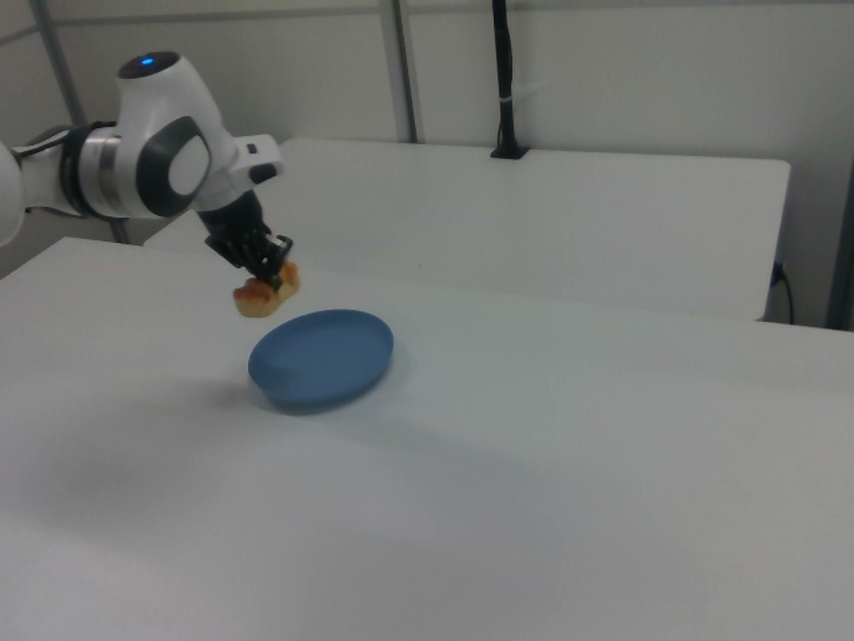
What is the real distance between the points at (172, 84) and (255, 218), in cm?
20.7
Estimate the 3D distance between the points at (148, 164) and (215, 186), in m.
0.128
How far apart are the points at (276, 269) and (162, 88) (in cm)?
29.2
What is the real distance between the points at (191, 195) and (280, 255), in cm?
18.8
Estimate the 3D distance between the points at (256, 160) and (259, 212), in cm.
8.2
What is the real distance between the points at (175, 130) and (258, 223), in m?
0.194
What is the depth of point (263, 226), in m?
1.029
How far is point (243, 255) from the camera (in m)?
1.072
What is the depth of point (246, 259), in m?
1.078
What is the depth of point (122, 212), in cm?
85.9
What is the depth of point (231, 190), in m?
0.958
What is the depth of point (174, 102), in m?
0.854
